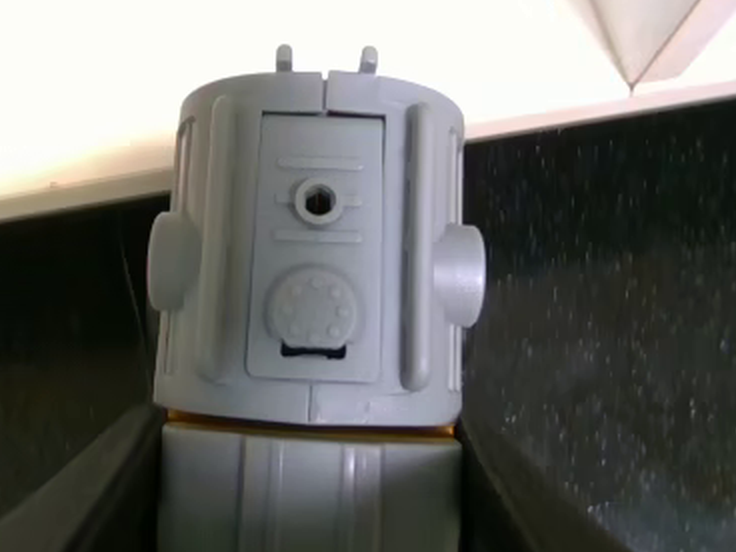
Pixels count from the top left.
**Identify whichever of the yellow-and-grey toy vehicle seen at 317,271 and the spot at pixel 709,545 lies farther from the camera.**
The spot at pixel 709,545 is more distant.

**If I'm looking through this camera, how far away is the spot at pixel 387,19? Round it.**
The camera is 18 centimetres from the spot at pixel 387,19.

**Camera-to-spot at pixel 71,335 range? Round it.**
Around 24 centimetres.

